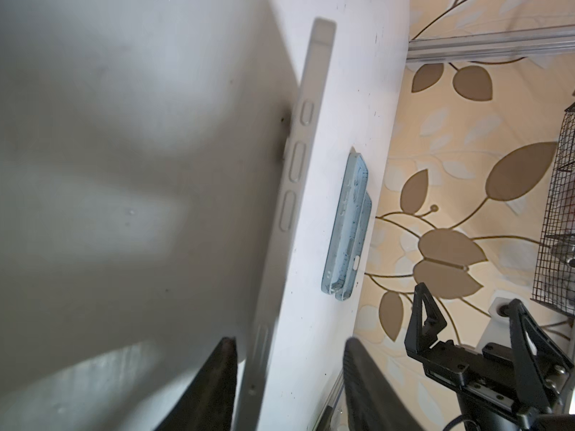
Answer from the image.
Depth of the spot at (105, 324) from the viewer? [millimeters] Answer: The camera is 67mm from the spot at (105, 324).
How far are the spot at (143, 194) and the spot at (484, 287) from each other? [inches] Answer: I'd say 26.4in.
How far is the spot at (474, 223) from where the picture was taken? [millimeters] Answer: The depth is 539mm.
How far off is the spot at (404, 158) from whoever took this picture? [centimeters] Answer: It's 61.2cm away.
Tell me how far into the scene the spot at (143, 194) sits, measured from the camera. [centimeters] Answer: Maybe 7.0cm.
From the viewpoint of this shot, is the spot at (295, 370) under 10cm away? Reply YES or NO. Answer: NO.
